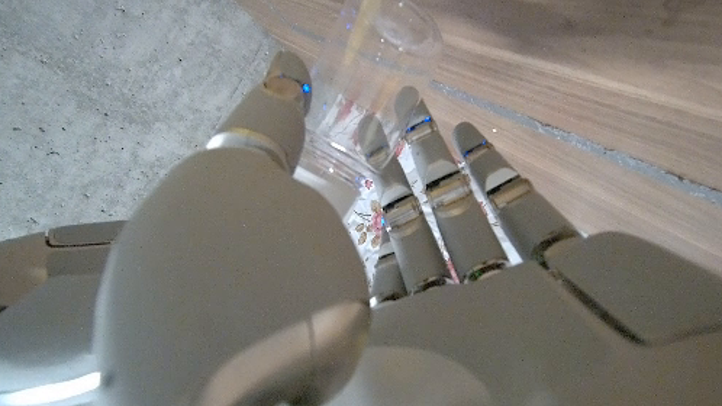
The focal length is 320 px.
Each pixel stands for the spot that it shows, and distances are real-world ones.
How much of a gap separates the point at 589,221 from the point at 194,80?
2.361ft

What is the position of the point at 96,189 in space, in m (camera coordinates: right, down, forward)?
(-0.525, -0.024, 0.650)

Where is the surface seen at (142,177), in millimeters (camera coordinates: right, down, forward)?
(-462, -48, 693)

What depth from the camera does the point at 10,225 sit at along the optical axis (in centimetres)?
59.6

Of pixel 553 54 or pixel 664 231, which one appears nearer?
pixel 553 54

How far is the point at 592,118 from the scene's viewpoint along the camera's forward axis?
19.7cm

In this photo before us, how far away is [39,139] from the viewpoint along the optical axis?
0.567 meters

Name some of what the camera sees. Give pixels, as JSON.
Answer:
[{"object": "clear medicine bottle", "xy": [371, 73]}]

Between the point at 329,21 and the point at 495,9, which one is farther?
the point at 329,21

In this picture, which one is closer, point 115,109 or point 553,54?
point 553,54

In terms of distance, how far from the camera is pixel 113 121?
61.8 cm

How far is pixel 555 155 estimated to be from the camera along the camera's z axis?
0.279 m

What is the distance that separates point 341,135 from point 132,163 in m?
0.715

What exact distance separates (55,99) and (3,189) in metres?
0.173

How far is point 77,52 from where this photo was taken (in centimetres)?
54.7

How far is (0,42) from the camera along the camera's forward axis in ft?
1.619

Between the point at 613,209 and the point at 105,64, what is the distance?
77.0 cm

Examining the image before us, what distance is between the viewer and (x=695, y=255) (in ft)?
0.884
